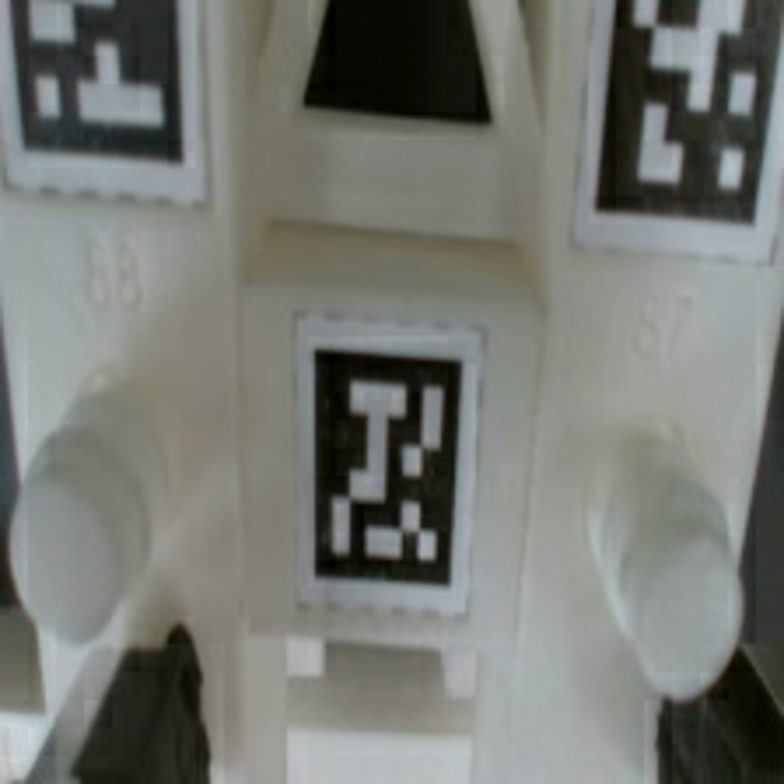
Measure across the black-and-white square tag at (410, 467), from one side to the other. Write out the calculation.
Physical size ≈ 2.4 cm
Edge pixels: (301, 461), (472, 471)
Size in the image = √((472 - 301)² + (471 - 461)²) = 171 px
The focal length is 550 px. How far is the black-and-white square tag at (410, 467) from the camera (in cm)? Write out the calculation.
Depth = focal length · physical size / size in the image = 550 · 2.4 / 171 = 7.7 cm
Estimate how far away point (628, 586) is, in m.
0.06
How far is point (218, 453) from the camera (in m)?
0.08
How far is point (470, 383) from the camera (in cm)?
7.5
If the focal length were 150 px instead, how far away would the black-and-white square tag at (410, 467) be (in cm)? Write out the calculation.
Depth = focal length · physical size / size in the image = 150 · 2.4 / 171 = 2.1 cm
